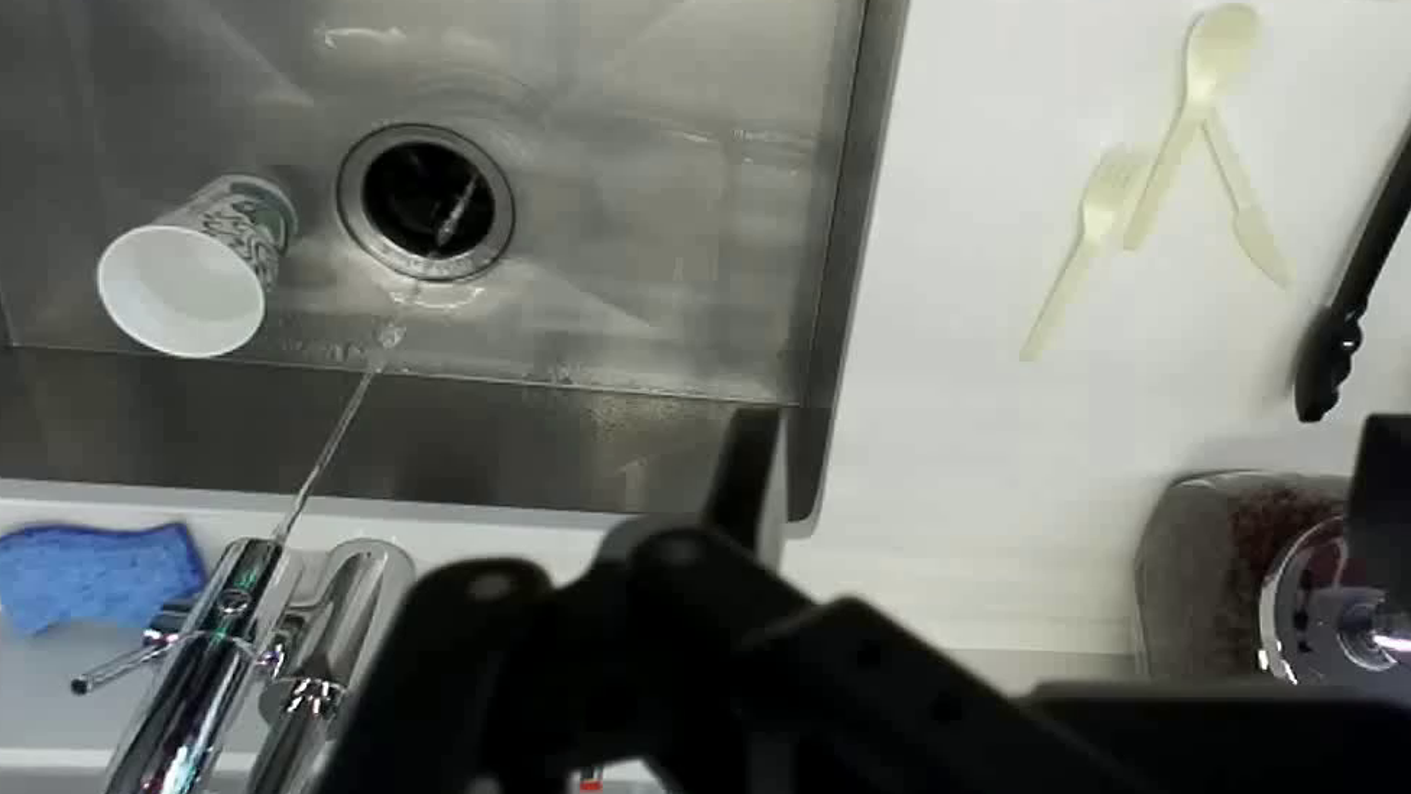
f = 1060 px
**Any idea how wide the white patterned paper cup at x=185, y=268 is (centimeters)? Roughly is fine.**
8 cm.

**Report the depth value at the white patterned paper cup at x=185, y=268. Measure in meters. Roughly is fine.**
0.63 m.

